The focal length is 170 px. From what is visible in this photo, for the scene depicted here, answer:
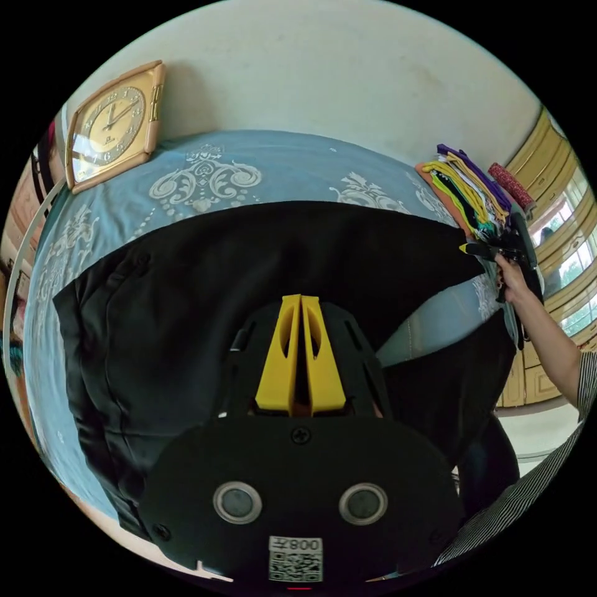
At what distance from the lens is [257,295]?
0.23 m

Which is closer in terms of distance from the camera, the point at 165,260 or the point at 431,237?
the point at 165,260

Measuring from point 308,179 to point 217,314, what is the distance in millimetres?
409

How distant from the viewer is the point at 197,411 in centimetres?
16.3

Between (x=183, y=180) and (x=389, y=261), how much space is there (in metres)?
0.53

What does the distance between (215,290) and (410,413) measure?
0.37m

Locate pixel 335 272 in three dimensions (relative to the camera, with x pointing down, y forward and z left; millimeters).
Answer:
(-52, 286, -58)

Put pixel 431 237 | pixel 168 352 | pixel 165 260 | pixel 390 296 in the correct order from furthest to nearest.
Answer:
pixel 431 237 → pixel 390 296 → pixel 165 260 → pixel 168 352

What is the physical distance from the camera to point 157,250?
22.4 cm

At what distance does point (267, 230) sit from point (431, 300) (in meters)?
0.38

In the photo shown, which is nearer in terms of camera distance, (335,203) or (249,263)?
(249,263)

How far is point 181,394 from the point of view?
0.17 meters

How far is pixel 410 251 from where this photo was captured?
363mm

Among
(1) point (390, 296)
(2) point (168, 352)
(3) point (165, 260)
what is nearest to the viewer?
(2) point (168, 352)

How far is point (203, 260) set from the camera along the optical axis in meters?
0.24

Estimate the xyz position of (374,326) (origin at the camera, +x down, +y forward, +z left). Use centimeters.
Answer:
(3.8, 27.3, -12.2)

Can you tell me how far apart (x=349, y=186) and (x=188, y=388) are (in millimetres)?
584

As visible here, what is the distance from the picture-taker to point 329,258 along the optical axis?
292 mm

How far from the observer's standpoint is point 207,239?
0.830 ft

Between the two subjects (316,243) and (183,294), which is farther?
(316,243)

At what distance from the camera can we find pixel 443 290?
359mm

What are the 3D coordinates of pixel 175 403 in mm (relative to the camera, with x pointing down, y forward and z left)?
(123, 161, 154)

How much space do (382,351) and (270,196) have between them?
1.259 ft
